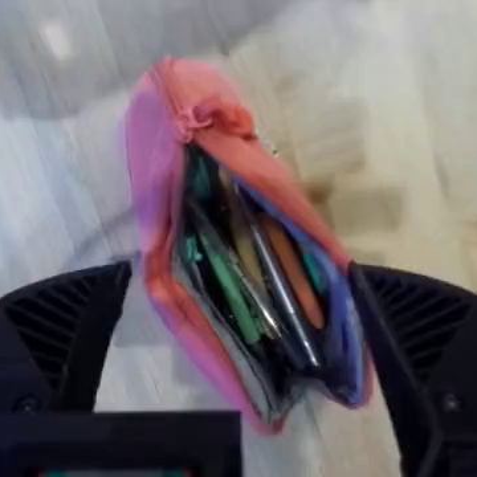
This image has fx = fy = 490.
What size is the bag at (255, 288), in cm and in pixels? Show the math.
Real size ≈ 21.5 cm
Opposite edges: (130, 105), (332, 400)
Apparent size = √((332 − 130)² + (400 − 105)²) = 358 px
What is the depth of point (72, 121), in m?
0.315
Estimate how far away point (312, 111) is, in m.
0.318
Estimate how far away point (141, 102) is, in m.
0.270
